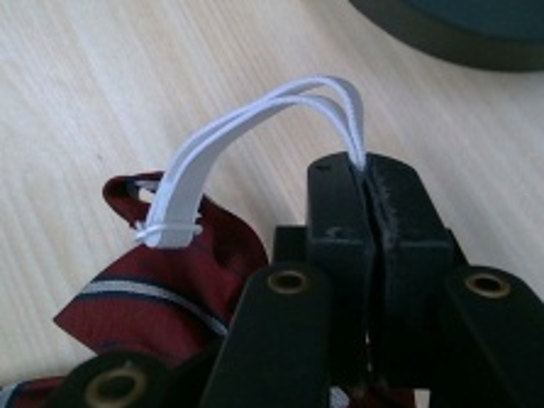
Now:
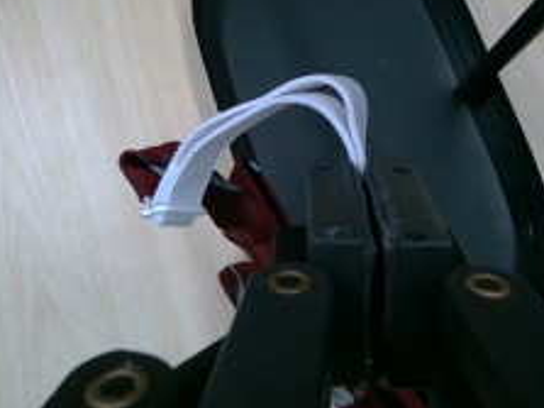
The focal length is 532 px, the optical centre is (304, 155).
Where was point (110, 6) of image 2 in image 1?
out of view
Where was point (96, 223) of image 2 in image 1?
out of view
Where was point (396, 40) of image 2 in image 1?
out of view
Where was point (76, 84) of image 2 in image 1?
out of view
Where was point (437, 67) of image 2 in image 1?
out of view
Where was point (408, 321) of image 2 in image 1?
on the gripper
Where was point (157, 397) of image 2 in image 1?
on the gripper
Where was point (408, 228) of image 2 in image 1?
on the gripper
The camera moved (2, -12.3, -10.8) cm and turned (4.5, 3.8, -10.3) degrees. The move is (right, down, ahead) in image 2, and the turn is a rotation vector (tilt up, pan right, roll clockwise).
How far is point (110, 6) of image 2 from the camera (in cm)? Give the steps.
In image 1: out of view, so can't triangulate
Depth ≈ 33.3 cm
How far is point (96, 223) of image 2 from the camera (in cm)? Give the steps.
In image 1: out of view, so can't triangulate
Depth ≈ 30.3 cm
